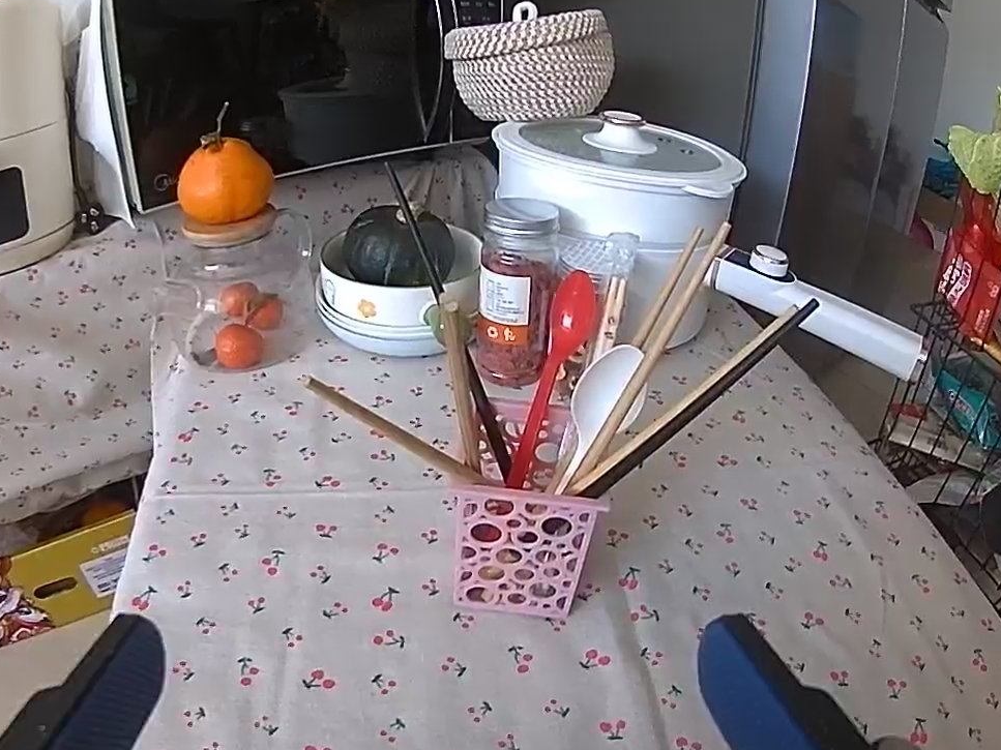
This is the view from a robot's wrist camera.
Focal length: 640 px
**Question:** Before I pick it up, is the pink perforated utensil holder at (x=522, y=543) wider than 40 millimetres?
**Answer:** yes

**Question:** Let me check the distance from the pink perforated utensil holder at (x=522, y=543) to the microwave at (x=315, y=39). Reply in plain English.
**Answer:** distance from the pink perforated utensil holder at (x=522, y=543) to the microwave at (x=315, y=39) is roughly 531 millimetres

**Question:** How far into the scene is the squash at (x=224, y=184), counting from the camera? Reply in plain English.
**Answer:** In camera coordinates, the squash at (x=224, y=184) has a depth of 456 millimetres.

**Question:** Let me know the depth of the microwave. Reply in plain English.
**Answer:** The distance from the camera to the microwave is 541 millimetres.

